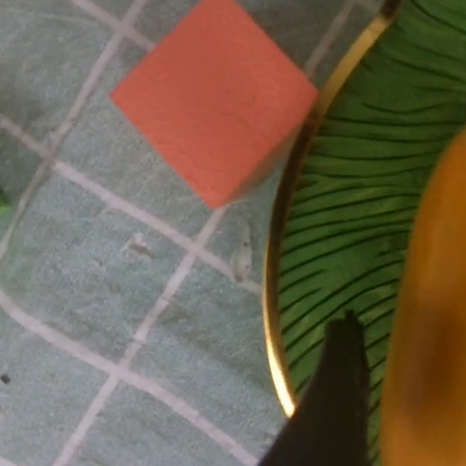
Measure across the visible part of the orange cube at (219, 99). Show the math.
True size ≈ 3.6 cm
Edges: (162, 155), (277, 45)
Size in pixels = sqrt((277 - 162)^2 + (155 - 45)^2) = 159 px
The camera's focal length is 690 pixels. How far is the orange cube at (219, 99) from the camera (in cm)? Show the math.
Distance from the camera = focal length * true size / size in pixels = 690 * 3.6 / 159 = 15.6 cm
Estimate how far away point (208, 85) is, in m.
0.156
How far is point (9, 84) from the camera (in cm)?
19.8
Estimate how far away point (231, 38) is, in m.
0.155
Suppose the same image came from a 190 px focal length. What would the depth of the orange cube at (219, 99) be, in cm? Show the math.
Distance from the camera = focal length * true size / size in pixels = 190 * 3.6 / 159 = 4.3 cm
